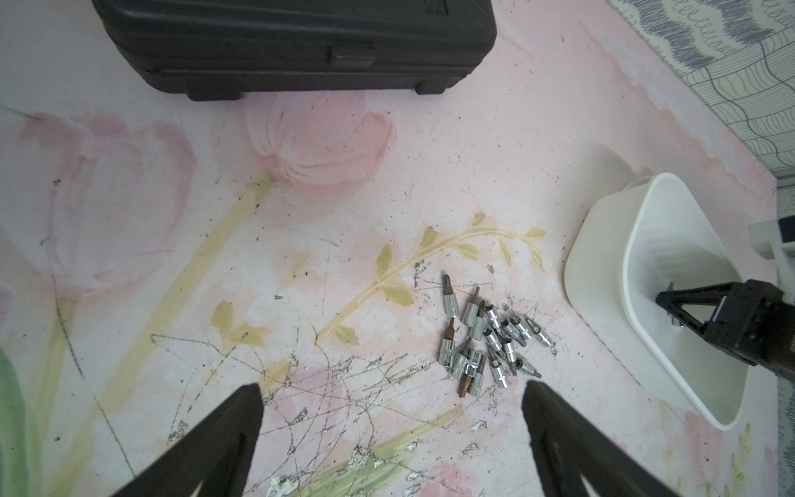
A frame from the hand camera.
In the end effector frame, the vertical misalignment between the approach axis and the black tool case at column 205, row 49 is 10.6 centimetres up.
For the fingertips to be even with the white storage box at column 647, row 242, the arm must advance 24.8 centimetres.
The approach depth from the fingertips to the black tool case is about 10.2 centimetres.
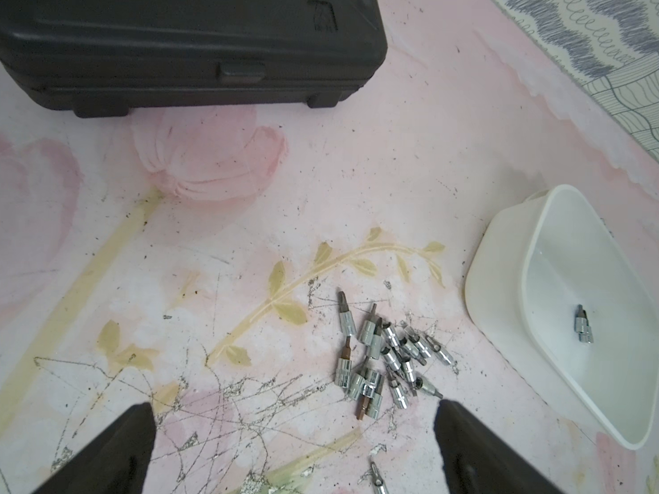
In the end effector frame, the vertical misalignment between the approach axis and the black tool case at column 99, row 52 is 10.3 centimetres up.
For the fingertips to be even with the black tool case, the arm must advance 10.6 centimetres.
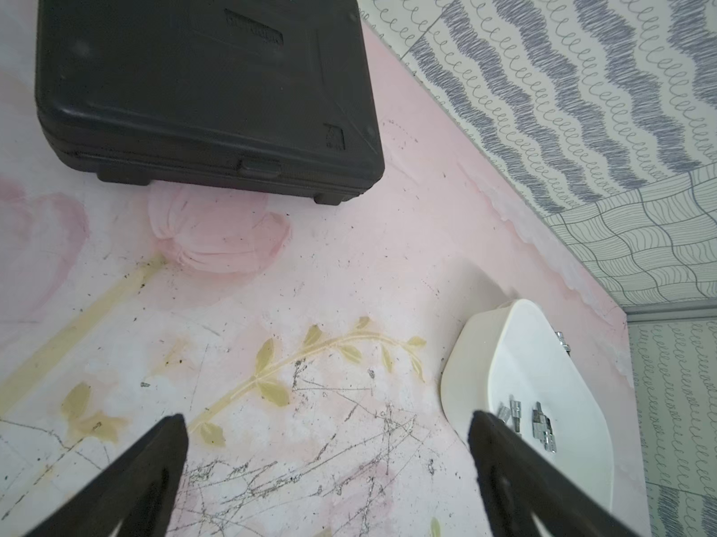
In the end effector frame, the vertical misalignment between the approach axis and the black hard-shell tool case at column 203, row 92 is 9.1 centimetres up.
For the fingertips to be even with the black hard-shell tool case, the arm must advance 14.8 centimetres.
